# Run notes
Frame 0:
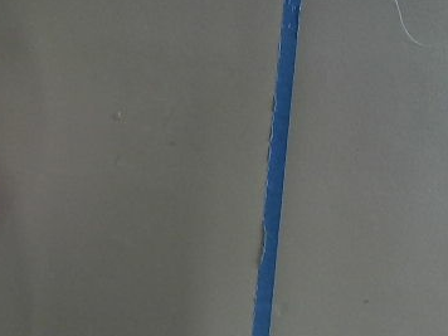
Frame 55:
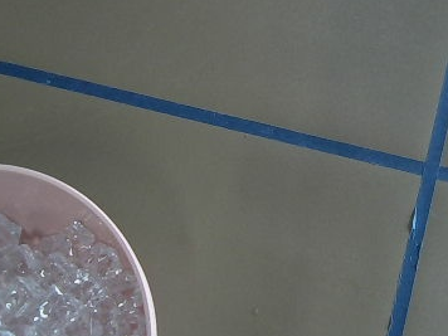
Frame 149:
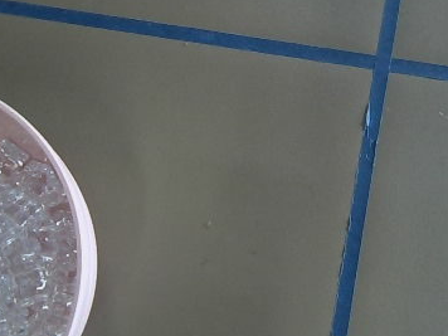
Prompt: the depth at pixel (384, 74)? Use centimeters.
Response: Depth: 38.4 centimetres.

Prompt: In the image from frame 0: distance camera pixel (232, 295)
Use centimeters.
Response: 34.2 centimetres, roughly.

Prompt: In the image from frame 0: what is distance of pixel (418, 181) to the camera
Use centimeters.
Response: Roughly 33.2 centimetres from the viewpoint.

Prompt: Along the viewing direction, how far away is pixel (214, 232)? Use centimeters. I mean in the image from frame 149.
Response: Depth: 38.3 centimetres.

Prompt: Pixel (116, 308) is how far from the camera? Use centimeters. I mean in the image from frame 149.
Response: The depth is 38.4 centimetres.

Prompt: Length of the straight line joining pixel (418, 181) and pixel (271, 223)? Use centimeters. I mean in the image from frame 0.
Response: ~9.0 centimetres

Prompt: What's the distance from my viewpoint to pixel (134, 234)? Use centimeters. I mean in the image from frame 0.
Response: Its depth is about 34.8 centimetres.

